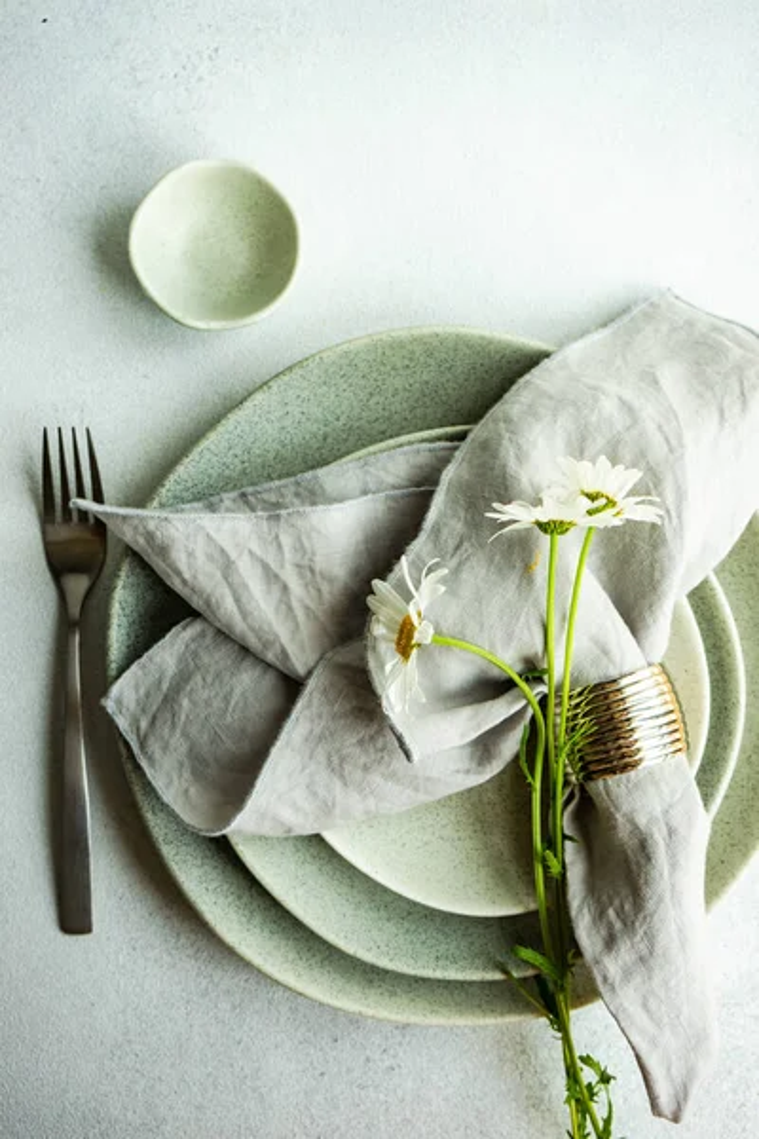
Question: Say the depth of the green stem at (562, 745).
a: 61 centimeters b: 117 centimeters c: 224 centimeters
Answer: a

Question: In the real world, how wide is the small ceramic bowl at (213, 245)?
a: 3 centimeters b: 7 centimeters
Answer: b

Question: Can you estimate how wide the metal napkin ring at (625, 724) actually is?
a: 7 centimeters b: 5 centimeters
Answer: b

Question: Edge to edge, how wide is the bowl rim at (147, 205)?
a: 13 centimeters b: 4 centimeters c: 7 centimeters d: 2 centimeters
Answer: c

Question: What's the overall length of the fork handle at (74, 803)?
a: 6 centimeters b: 13 centimeters
Answer: b

